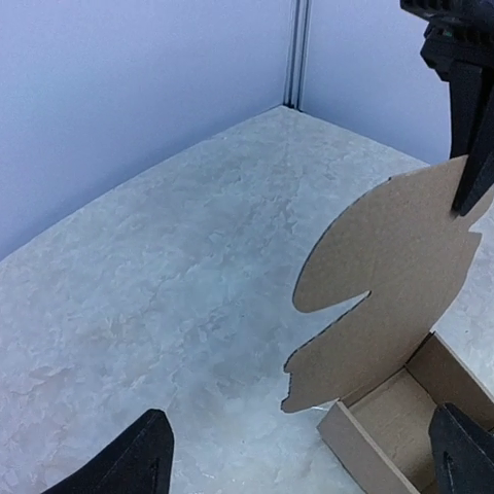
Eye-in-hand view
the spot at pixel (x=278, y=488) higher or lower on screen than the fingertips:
lower
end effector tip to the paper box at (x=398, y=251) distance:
10 cm
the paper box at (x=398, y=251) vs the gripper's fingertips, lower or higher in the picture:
higher
